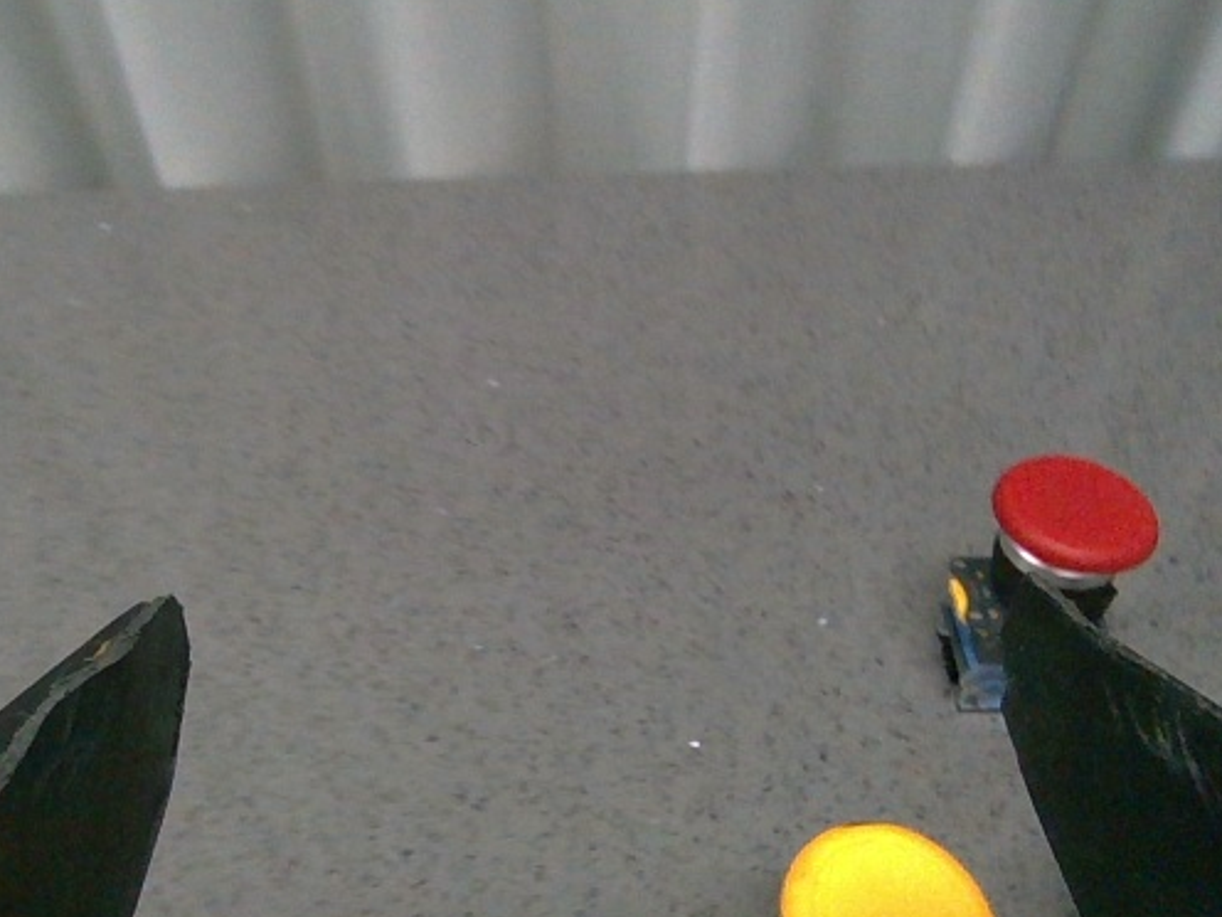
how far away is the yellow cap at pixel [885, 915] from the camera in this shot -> roughly 18.3 cm
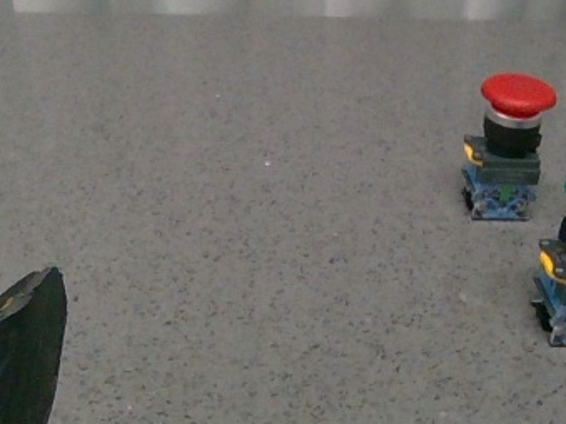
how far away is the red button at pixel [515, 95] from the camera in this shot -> roughly 34.2 cm
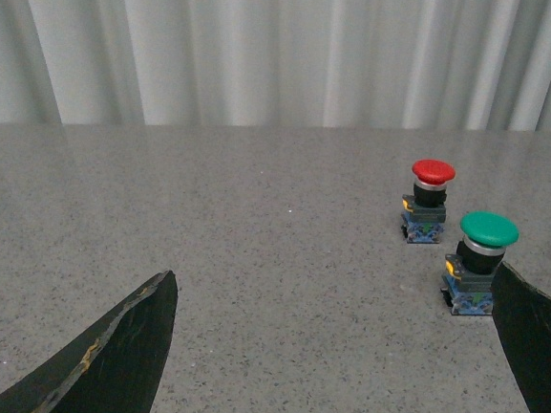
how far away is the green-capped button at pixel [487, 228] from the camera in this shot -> roughly 26.6 cm
